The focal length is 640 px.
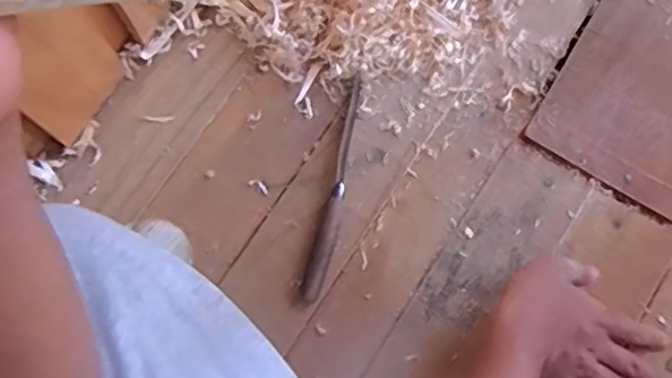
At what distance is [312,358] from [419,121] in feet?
0.77

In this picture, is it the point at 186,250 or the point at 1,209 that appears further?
the point at 186,250

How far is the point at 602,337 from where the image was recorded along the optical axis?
0.51 m

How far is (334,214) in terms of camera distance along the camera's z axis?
56.7 cm

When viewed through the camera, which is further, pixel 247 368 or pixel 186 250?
pixel 186 250

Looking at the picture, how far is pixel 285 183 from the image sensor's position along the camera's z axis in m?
0.59

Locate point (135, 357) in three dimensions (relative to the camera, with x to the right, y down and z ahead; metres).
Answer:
(-0.109, 0.092, 0.350)

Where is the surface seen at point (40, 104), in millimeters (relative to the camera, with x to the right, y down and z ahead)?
(-236, -67, 513)

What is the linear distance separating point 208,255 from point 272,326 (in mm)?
84

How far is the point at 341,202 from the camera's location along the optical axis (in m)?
0.57

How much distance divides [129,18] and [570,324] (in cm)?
46.6

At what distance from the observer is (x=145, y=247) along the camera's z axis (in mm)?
404

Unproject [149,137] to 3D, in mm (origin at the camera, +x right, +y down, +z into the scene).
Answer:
(-172, -48, 595)

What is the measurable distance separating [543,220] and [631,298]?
0.10m

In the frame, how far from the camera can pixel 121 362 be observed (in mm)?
345

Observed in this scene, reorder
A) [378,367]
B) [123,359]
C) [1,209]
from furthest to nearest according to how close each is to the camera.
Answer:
1. [378,367]
2. [123,359]
3. [1,209]

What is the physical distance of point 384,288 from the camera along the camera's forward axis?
569 millimetres

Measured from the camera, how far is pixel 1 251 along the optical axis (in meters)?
0.21

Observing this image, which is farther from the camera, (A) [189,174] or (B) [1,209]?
(A) [189,174]

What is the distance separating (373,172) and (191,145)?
17.1 centimetres

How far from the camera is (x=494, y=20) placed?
621 millimetres

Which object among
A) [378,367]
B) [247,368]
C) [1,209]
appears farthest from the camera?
[378,367]

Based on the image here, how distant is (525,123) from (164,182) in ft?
1.11
